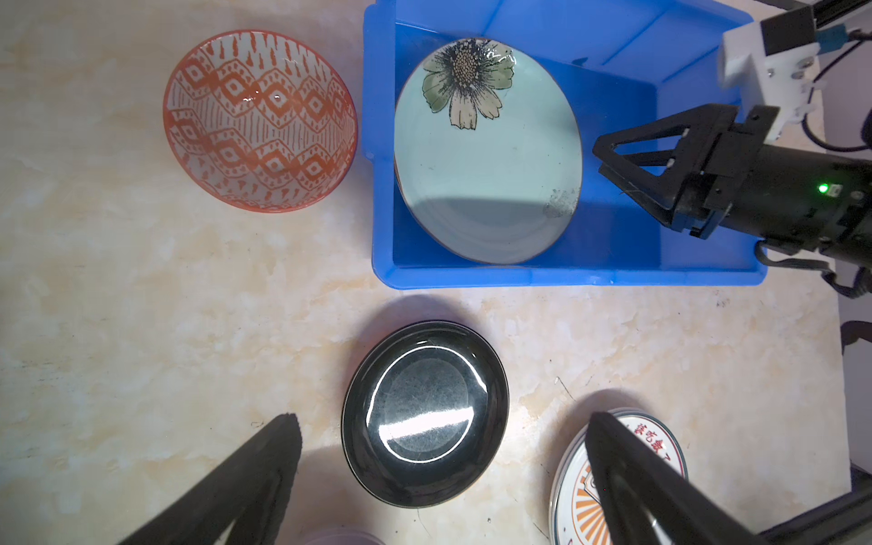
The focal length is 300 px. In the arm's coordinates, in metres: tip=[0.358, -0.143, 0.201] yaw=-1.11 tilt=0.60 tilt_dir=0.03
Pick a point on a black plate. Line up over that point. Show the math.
Black plate: pixel (425, 411)
Spot straight below the gripper: (381, 343)
Error right in the picture ≈ 0.042 m
Error up in the picture ≈ -0.064 m
Picture right, in the arm's axes = (cos(yaw), sin(yaw)) = (cos(-1.11), sin(-1.11)) = (0.445, -0.896)
Picture up, in the arm's axes = (-sin(yaw), cos(yaw)) = (0.896, 0.445)
Move = error right · picture right + error up · picture up = 0.042 · (0.445, -0.896) + (-0.064) · (0.896, 0.445) = (-0.039, -0.066) m
New position = tip + move = (0.358, -0.143) + (-0.039, -0.066) = (0.319, -0.209) m
Length of the move = √((-0.039)² + (-0.066)²) = 0.077 m
Already lined up (within 0.02 m)? 0.077 ≥ 0.02, so no
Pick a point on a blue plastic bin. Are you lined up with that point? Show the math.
Blue plastic bin: pixel (628, 55)
Spot straight below the gripper: (381, 343)
Error right in the picture ≈ 0.259 m
Error up in the picture ≈ 0.274 m
Picture right, in the arm's axes = (cos(yaw), sin(yaw)) = (cos(-1.11), sin(-1.11)) = (0.445, -0.896)
Picture up, in the arm's axes = (-sin(yaw), cos(yaw)) = (0.896, 0.445)
Move = error right · picture right + error up · picture up = 0.259 · (0.445, -0.896) + 0.274 · (0.896, 0.445) = (0.361, -0.110) m
New position = tip + move = (0.358, -0.143) + (0.361, -0.110) = (0.719, -0.253) m
Length of the move = √(0.361² + (-0.110)²) = 0.377 m
Lined up (within 0.02 m)? 0.377 ≥ 0.02, so no
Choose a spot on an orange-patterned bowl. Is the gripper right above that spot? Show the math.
Orange-patterned bowl: pixel (259, 106)
Spot straight below the gripper: (381, 343)
Error right in the picture ≈ -0.098 m
Error up in the picture ≈ 0.177 m
Picture right, in the arm's axes = (cos(yaw), sin(yaw)) = (cos(-1.11), sin(-1.11)) = (0.445, -0.896)
Picture up, in the arm's axes = (-sin(yaw), cos(yaw)) = (0.896, 0.445)
Move = error right · picture right + error up · picture up = -0.098 · (0.445, -0.896) + 0.177 · (0.896, 0.445) = (0.115, 0.167) m
New position = tip + move = (0.358, -0.143) + (0.115, 0.167) = (0.473, 0.024) m
Length of the move = √(0.115² + 0.167²) = 0.203 m
Lined up (within 0.02 m)? 0.203 ≥ 0.02, so no
